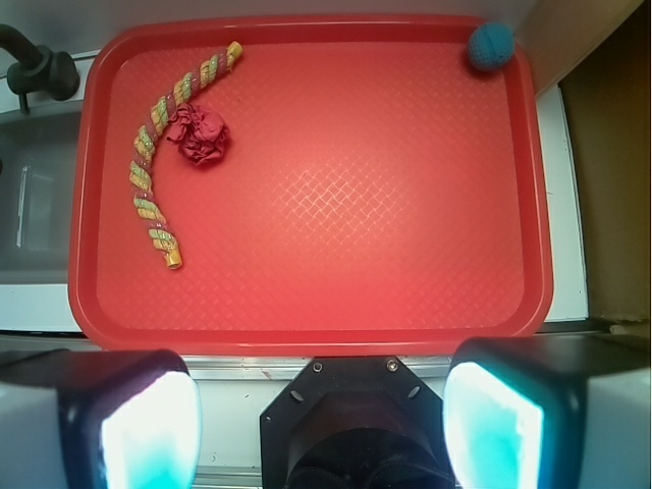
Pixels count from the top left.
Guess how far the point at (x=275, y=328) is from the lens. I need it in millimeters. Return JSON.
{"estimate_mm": 282}

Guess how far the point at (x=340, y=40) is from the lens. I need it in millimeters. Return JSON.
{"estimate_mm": 307}

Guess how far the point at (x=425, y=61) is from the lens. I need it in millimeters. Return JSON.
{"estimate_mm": 303}

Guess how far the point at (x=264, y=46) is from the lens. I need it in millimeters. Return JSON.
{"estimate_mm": 308}

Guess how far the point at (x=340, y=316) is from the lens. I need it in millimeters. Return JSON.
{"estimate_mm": 281}

